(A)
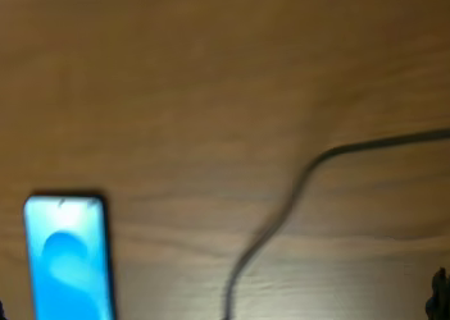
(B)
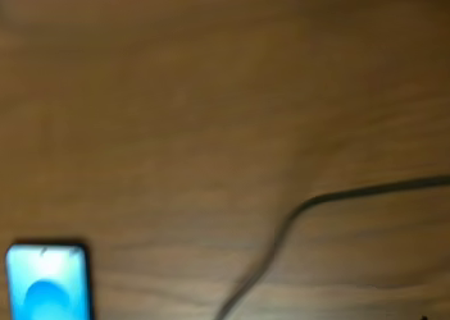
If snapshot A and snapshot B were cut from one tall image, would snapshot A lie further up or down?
Down
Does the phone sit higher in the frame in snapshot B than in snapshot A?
No
